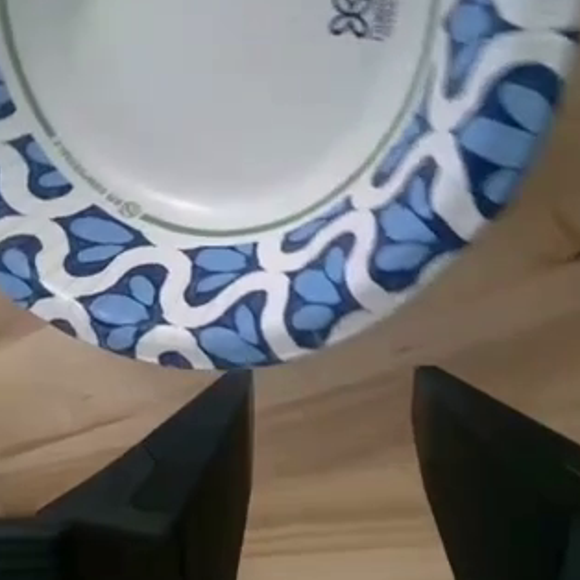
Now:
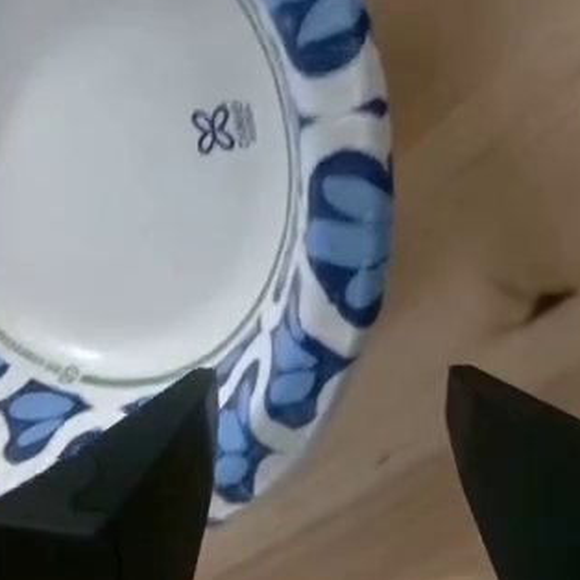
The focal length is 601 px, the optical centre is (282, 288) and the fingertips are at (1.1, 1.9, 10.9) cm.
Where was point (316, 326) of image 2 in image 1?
[450, 209]
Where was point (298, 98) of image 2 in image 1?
[502, 6]
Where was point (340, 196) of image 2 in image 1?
[515, 103]
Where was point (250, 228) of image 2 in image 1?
[355, 118]
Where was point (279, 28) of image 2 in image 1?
out of view
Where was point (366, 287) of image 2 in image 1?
[506, 187]
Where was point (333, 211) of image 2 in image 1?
[504, 114]
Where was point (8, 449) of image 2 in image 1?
[68, 262]
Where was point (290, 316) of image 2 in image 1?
[413, 198]
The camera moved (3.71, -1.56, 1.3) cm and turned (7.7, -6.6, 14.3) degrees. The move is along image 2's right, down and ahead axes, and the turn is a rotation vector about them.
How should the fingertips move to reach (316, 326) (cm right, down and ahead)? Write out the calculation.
Match in image 1: (450, 209)
Lens distortion: small
Corrected for the turn = (450, 209) rotated by (-7.7, 6.6, -14.3) degrees = (508, 239)
Disparity in x = 508 − 316 = 192 px
Pixels from centre = 508 − 282 = 226 px
Depth = (focal length × move right − pixels from centre × move ahead) ÷ disparity = (601 × 3.71 − 226 × 1.3) ÷ 192 = (2229.71 − 293.8) ÷ 192 = 1935.91 ÷ 192 = 10.1 cm
Right of the camera = (x − centre x) × depth ÷ focal length = (316 − 282) × 10.1 ÷ 601 = 0.6 cm
Down from the camera = (y − centre y) × depth ÷ focal length = (326 − 288) × 10.1 ÷ 601 = 0.6 cm
From the fingertips = (right, down, depth) − fingertips = (0.6, 0.6, 10.1) − (1.1, 1.9, 10.9) = (-0.5, -1.3, -0.8) cm
Between the fingers? maybe
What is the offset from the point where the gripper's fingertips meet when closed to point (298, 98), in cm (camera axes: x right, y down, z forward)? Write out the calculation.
Match in image 1: (502, 6)
Lens distortion: small
Corrected for the turn = (502, 6) rotated by (-7.7, 6.6, -14.3) degrees = (501, 37)
Disparity in x = 501 − 298 = 203 px
Pixels from centre = 501 − 282 = 219 px
Depth = (focal length × move right − pixels from centre × move ahead) ÷ disparity = (601 × 3.71 − 219 × 1.3) ÷ 203 = (2229.71 − 284.7) ÷ 203 = 1945.01 ÷ 203 = 9.6 cm
Right of the camera = (x − centre x) × depth ÷ focal length = (298 − 282) × 9.6 ÷ 601 = 0.3 cm
Down from the camera = (y − centre y) × depth ÷ focal length = (98 − 288) × 9.6 ÷ 601 = -3.0 cm
From the fingertips = (right, down, depth) − fingertips = (0.3, -3.0, 9.6) − (1.1, 1.9, 10.9) = (-0.8, -4.9, -1.3) cm
Between the fingers? no
